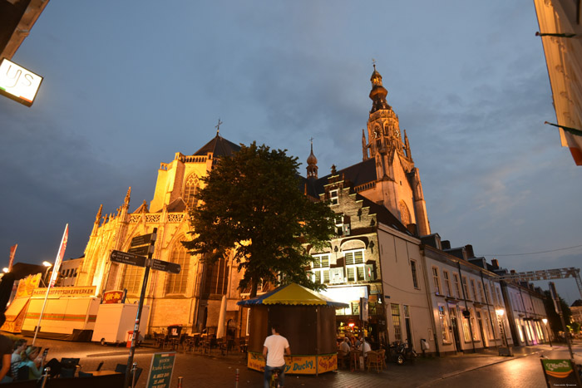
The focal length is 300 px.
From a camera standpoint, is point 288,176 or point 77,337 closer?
point 288,176

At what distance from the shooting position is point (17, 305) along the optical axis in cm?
3059

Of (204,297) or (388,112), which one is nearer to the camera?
(204,297)

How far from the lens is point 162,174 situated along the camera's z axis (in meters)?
38.3

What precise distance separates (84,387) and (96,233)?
37070 millimetres

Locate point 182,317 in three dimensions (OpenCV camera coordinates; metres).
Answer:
(-9.30, 10.62, 25.94)

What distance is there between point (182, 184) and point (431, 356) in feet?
100

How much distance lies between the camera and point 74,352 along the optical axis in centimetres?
1512

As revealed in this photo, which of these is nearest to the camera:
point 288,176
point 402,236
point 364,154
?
point 288,176

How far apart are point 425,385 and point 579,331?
9610cm

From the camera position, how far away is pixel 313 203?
56.2ft

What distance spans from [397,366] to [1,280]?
46.9 metres

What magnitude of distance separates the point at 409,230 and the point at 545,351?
47.3ft

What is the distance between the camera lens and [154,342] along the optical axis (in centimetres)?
2252

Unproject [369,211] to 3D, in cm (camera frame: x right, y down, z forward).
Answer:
(516, 115, 1988)

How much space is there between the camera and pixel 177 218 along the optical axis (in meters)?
30.4

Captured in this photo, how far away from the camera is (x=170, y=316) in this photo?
26.1 m

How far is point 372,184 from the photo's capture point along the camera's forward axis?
46.2 metres

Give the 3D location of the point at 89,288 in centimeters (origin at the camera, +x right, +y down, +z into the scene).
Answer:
(-1727, 812, 2592)

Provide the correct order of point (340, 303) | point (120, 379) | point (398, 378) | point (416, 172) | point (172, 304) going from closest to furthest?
point (120, 379), point (398, 378), point (340, 303), point (172, 304), point (416, 172)

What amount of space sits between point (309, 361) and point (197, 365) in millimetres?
4543

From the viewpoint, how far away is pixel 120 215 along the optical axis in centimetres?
3056
